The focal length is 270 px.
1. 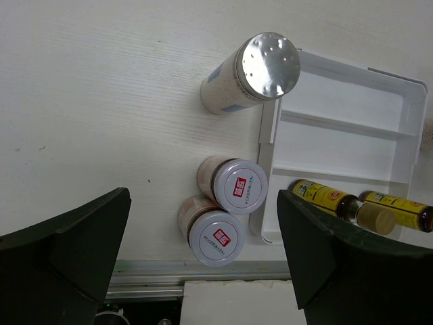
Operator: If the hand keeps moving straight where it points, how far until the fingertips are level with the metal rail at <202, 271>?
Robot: 4.5 cm.
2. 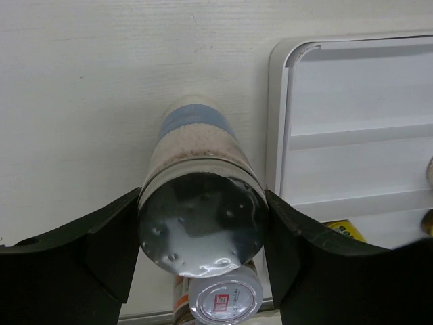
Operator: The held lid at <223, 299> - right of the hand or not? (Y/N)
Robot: Y.
